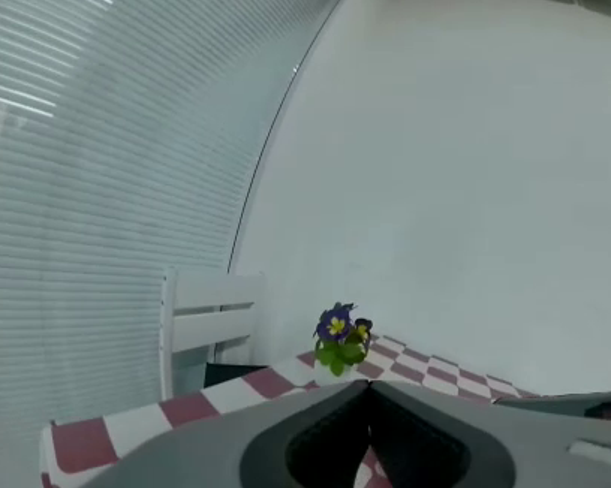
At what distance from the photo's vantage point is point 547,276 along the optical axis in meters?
0.415

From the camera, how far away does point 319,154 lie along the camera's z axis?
954 millimetres

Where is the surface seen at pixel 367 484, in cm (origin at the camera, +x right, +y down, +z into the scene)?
(4.9, 26.0, 15.9)

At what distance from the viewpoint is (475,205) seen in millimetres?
579

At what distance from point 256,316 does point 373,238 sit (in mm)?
523

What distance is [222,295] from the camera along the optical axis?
2.335 feet

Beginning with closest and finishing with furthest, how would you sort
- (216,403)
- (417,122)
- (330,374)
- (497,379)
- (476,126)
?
(216,403) → (330,374) → (497,379) → (476,126) → (417,122)

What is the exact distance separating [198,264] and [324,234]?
1.481ft

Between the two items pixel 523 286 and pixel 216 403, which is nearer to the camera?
pixel 216 403

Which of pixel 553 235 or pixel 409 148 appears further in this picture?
pixel 409 148

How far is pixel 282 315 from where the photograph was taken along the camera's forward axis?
0.933m

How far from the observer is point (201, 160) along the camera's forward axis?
64.8cm

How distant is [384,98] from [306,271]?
787 mm

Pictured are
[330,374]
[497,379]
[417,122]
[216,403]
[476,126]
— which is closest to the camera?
[216,403]

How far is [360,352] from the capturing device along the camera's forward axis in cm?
28.9

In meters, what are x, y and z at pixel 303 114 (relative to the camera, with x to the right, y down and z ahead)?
(-0.027, -0.500, 0.846)

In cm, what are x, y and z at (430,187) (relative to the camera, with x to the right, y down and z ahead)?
(40.5, -20.1, 67.3)

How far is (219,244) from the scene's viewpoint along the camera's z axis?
2.476ft

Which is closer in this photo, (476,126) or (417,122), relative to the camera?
(476,126)

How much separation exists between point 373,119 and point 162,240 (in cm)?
84.8

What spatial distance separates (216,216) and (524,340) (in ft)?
3.372

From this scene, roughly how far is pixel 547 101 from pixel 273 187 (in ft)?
3.478

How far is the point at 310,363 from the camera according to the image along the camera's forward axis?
0.428 m
